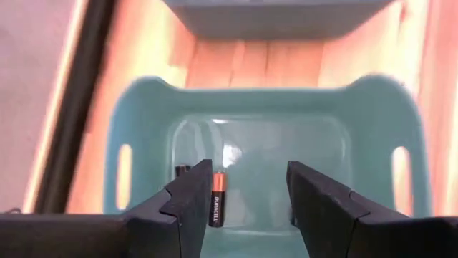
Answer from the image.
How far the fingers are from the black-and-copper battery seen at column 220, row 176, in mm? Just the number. 109
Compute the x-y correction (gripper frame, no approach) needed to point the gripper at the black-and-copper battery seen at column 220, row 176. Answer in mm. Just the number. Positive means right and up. -21, -57
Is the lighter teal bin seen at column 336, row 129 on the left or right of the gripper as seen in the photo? right
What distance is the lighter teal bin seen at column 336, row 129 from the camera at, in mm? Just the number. 223
